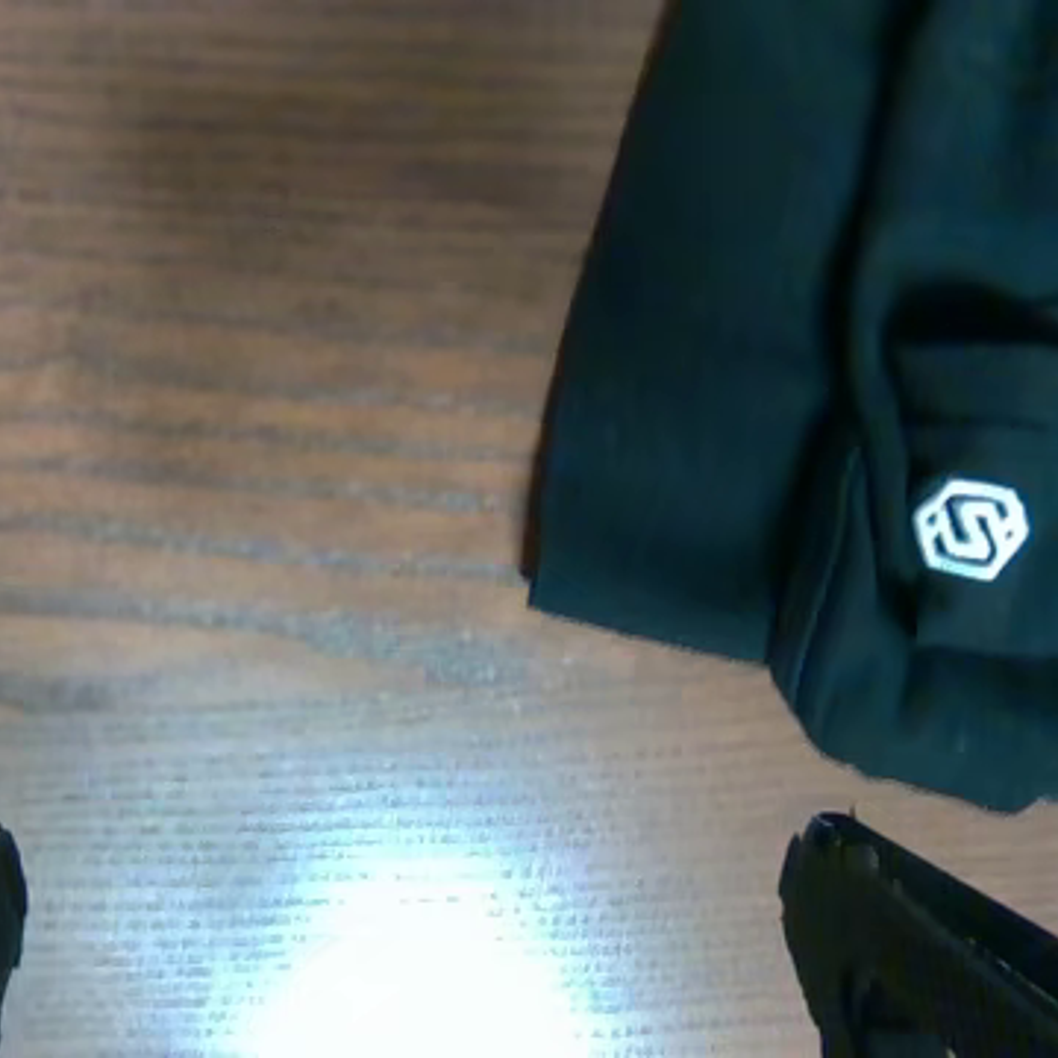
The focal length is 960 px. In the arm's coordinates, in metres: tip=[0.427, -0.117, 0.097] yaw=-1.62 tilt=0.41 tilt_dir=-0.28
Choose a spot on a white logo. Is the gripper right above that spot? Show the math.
White logo: pixel (971, 518)
Spot straight below the gripper: (352, 663)
Offset right in the image ≈ 0.109 m
Offset up in the image ≈ 0.032 m
Image right, in the arm's axes = (cos(yaw), sin(yaw)) = (cos(-1.62), sin(-1.62)) = (-0.049, -0.999)
Image up, in the arm's axes = (-sin(yaw), cos(yaw)) = (0.999, -0.049)
Move = offset right · image right + offset up · image up = 0.109 · (-0.049, -0.999) + 0.032 · (0.999, -0.049) = (0.027, -0.110) m
Target = tip + move = (0.427, -0.117) + (0.027, -0.110) = (0.454, -0.227) m
Length of the move = √(0.027² + (-0.110)²) = 0.113 m
Lined up (within 0.02 m)? 0.113 ≥ 0.02, so no
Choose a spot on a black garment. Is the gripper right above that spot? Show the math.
Black garment: pixel (965, 268)
Spot straight below the gripper: (352, 663)
Offset right in the image ≈ 0.121 m
Offset up in the image ≈ 0.081 m
Image right, in the arm's axes = (cos(yaw), sin(yaw)) = (cos(-1.62), sin(-1.62)) = (-0.049, -0.999)
Image up, in the arm's axes = (-sin(yaw), cos(yaw)) = (0.999, -0.049)
Move = offset right · image right + offset up · image up = 0.121 · (-0.049, -0.999) + 0.081 · (0.999, -0.049) = (0.075, -0.125) m
Target = tip + move = (0.427, -0.117) + (0.075, -0.125) = (0.502, -0.242) m
Length of the move = √(0.075² + (-0.125)²) = 0.146 m
Lined up (within 0.02 m)? 0.146 ≥ 0.02, so no
